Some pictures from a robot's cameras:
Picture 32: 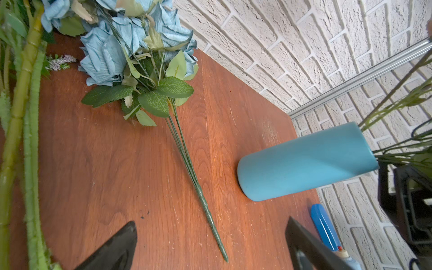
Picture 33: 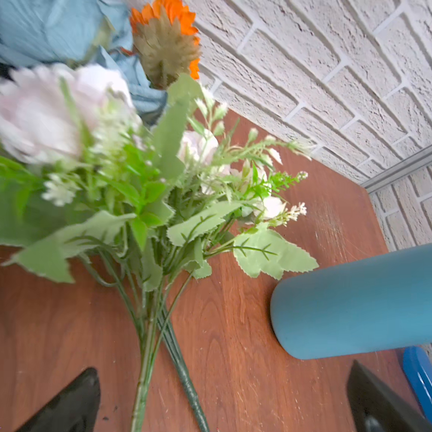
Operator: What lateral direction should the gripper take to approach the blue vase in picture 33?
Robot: Right
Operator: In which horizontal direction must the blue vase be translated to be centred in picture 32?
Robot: Left
